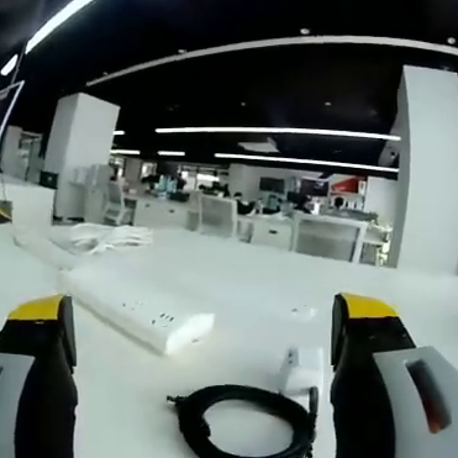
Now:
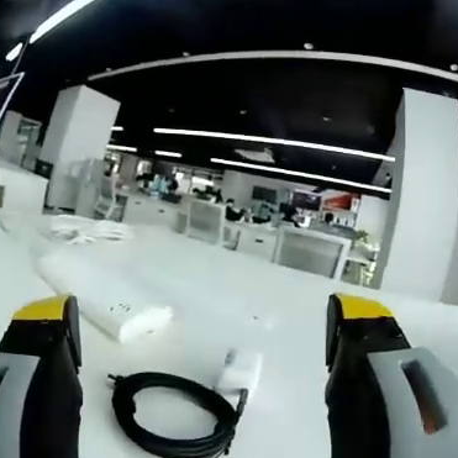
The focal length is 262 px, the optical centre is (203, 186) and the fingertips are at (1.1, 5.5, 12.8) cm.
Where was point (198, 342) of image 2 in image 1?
[245, 345]
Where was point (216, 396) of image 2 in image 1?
[286, 401]
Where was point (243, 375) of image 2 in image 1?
[310, 373]
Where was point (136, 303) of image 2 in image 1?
[177, 312]
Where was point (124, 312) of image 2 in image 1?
[167, 323]
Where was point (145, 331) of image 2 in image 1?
[190, 341]
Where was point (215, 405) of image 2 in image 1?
[287, 411]
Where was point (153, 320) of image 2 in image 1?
[197, 328]
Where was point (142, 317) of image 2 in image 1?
[187, 327]
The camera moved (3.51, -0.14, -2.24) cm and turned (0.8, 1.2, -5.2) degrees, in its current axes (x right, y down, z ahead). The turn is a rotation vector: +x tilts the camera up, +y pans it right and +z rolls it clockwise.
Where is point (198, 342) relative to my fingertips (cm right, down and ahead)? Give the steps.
Same point in image 1: (245, 345)
Lens distortion: too large to triangulate
Estimated depth: about 28.7 cm
Right of the camera: about -0.7 cm
Down from the camera: about 19.6 cm
From the fingertips = (right, down, depth) - fingertips = (-0.7, 19.6, 28.7) - (1.1, 5.5, 12.8) = (-1.8, 14.1, 15.9) cm
Between the fingers? no
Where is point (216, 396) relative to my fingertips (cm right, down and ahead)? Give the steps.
Same point in image 1: (286, 401)
Lens distortion: too large to triangulate
Estimated depth: about 16.7 cm
Right of the camera: about 1.1 cm
Down from the camera: about 17.7 cm
From the fingertips = (right, down, depth) - fingertips = (1.1, 17.7, 16.7) - (1.1, 5.5, 12.8) = (0.0, 12.2, 3.9) cm
Between the fingers? no
